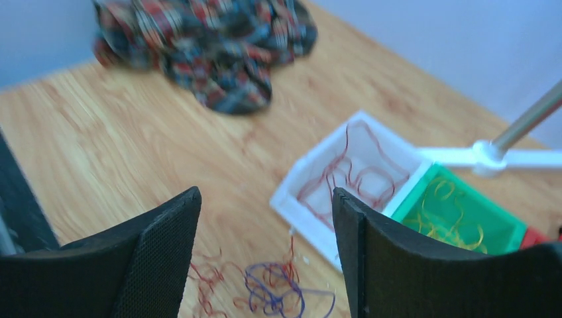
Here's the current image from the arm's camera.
Prompt: Tell me if the stand pole at pixel <549, 103> is further right than the fingers.
Response: Yes

Prompt: Identify whether the plaid shirt at pixel <215, 42> is left or right of the gripper in the image.
Response: Left

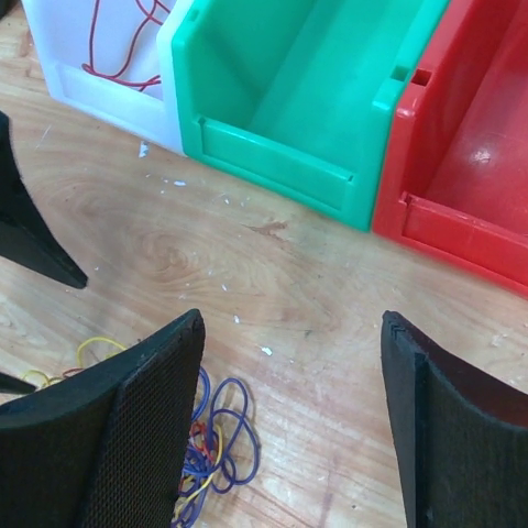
Prompt: Tell me if the white plastic bin at pixel <130, 109> is further right than the fingers.
Response: No

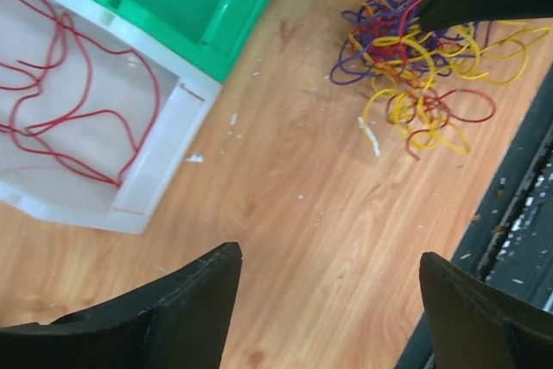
Prompt: Tell me if the white plastic bin at pixel <20, 176> is further right than the fingers.
Response: No

